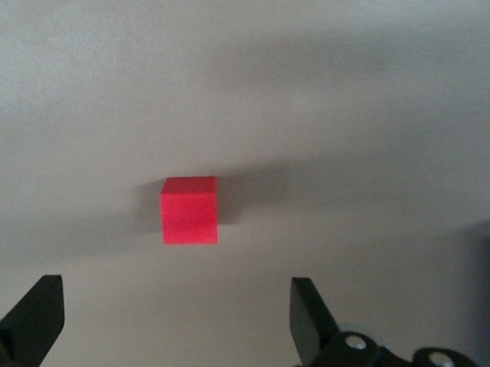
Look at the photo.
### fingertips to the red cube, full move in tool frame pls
Head 0.1 in to the right, 1.2 in up and 2.6 in forward.

